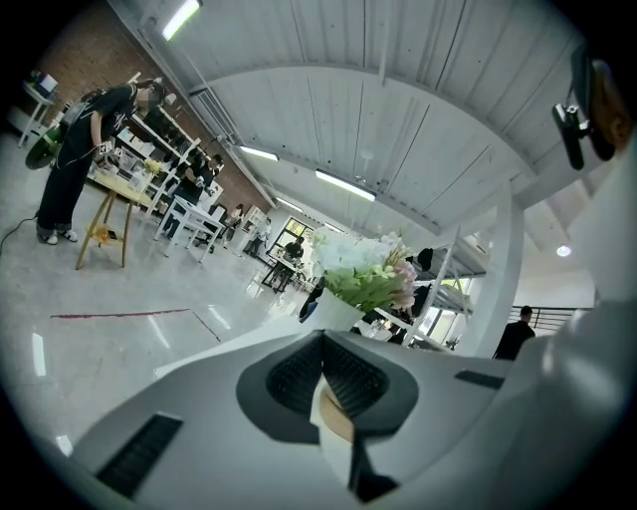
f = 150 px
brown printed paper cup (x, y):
No brown printed paper cup in this image.
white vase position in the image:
column 333, row 311
